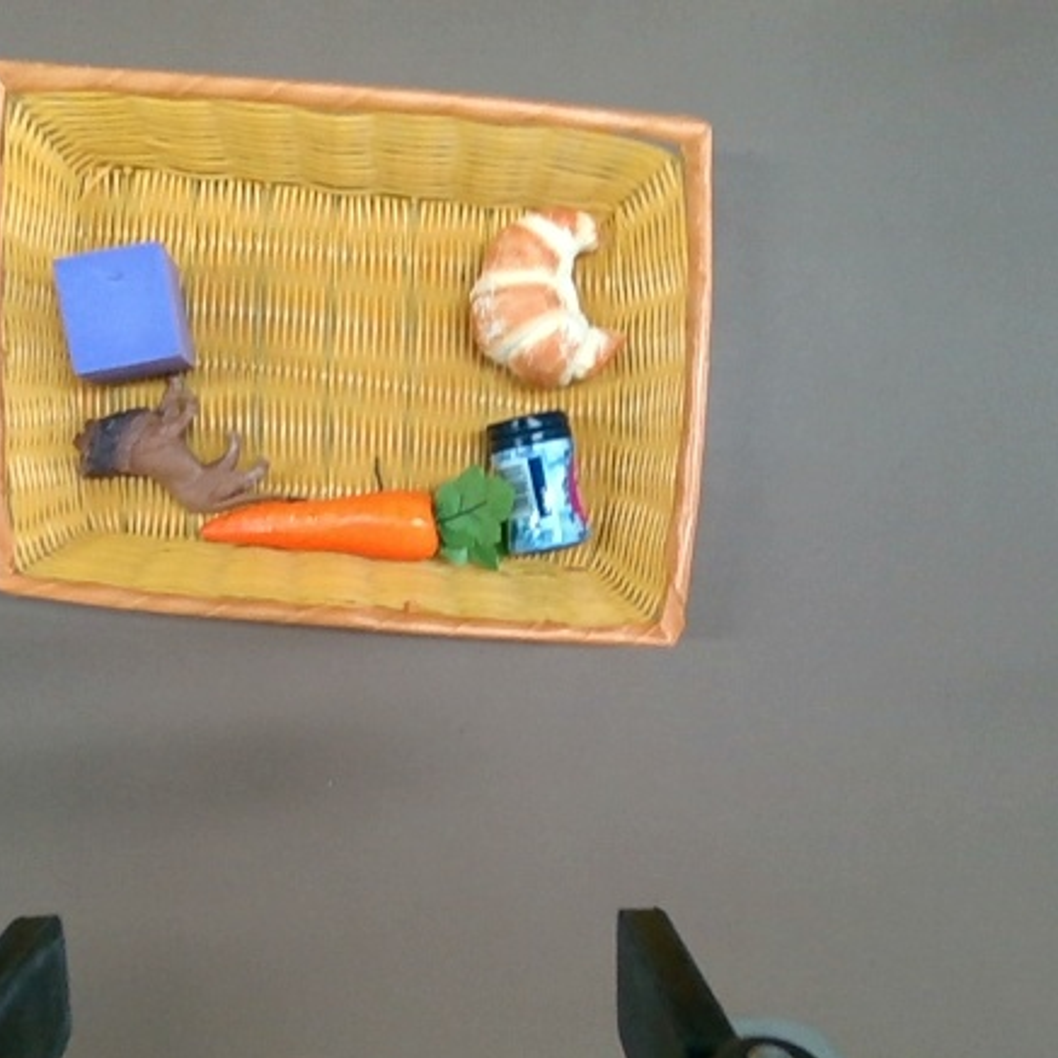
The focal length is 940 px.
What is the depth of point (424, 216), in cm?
56.3
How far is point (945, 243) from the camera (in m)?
0.569
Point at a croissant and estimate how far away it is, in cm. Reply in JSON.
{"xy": [533, 328], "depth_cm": 52.6}
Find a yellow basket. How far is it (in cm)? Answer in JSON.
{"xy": [323, 216], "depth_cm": 56.2}
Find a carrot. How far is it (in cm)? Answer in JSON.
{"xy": [383, 526], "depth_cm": 55.1}
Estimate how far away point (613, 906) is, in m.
0.604
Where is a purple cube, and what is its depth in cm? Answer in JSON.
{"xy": [119, 296], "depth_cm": 50.8}
